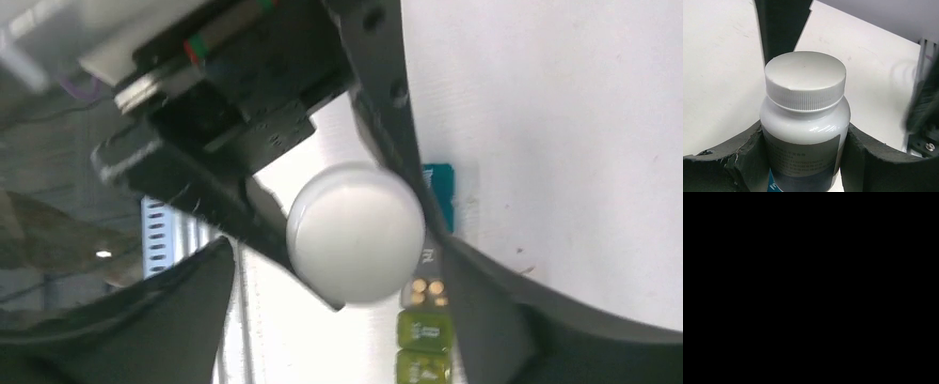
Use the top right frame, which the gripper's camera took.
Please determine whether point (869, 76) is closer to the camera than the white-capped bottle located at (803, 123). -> no
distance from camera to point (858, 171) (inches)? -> 3.3 inches
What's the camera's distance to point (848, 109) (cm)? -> 9.8 centimeters
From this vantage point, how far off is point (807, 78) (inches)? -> 3.1 inches
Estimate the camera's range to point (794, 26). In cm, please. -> 11.7 centimeters
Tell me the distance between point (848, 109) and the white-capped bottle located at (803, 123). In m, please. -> 0.029 meters
